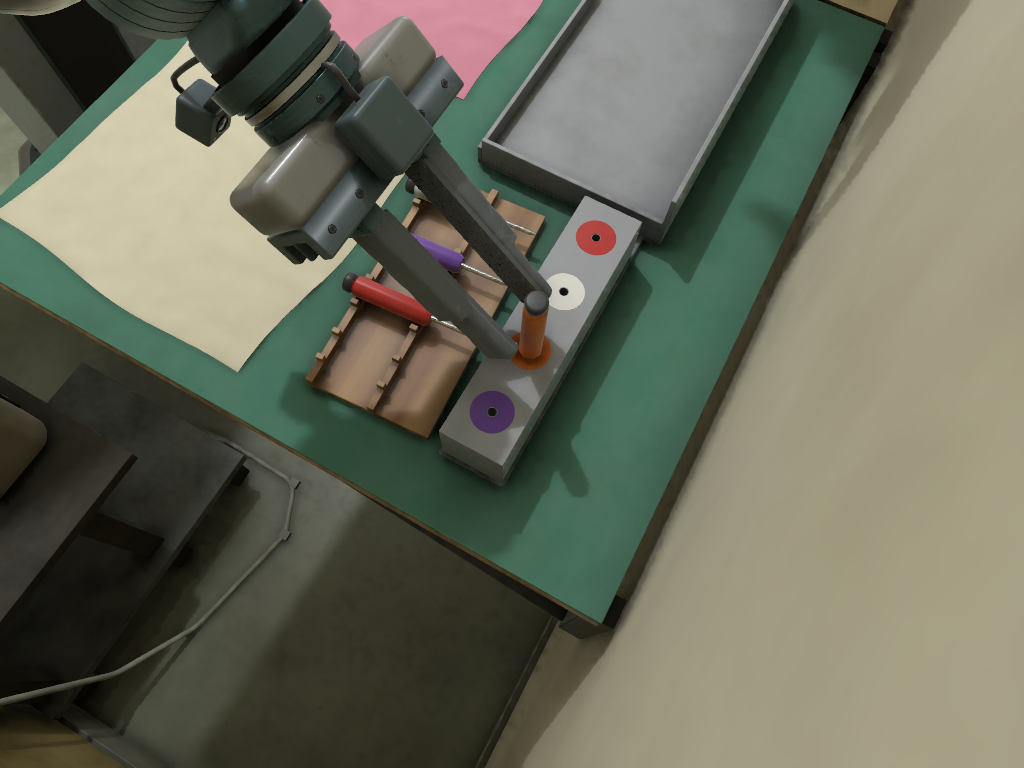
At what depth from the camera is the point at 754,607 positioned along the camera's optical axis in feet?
0.737

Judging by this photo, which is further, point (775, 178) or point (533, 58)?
point (533, 58)

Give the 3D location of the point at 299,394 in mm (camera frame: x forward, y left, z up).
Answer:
(524, 157, -8)

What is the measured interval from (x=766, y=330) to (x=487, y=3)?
0.415 metres

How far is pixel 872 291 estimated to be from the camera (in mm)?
281

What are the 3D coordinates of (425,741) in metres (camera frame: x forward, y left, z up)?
(1.158, 0.141, -0.582)

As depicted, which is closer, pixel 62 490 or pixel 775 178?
pixel 775 178

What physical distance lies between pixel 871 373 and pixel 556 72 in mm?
501

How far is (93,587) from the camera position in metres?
1.116

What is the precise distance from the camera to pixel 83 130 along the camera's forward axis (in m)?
0.607

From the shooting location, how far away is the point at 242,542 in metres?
1.266

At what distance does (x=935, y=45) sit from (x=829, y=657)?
0.423m

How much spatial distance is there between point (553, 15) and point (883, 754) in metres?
0.689

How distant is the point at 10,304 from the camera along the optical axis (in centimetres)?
142.4

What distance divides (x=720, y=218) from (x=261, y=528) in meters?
1.006

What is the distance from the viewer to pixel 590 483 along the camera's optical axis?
506 mm

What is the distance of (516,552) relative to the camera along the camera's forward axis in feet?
1.598

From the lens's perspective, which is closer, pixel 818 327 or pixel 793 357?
pixel 818 327

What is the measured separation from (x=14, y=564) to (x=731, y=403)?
35.24 inches

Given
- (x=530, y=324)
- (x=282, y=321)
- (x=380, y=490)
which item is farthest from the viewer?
(x=282, y=321)

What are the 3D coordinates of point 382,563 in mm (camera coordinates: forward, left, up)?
(1260, 229, -318)

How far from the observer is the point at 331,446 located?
1.675ft

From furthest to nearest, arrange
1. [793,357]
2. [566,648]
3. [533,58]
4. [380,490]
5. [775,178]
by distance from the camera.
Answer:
[566,648] > [533,58] > [775,178] > [380,490] > [793,357]
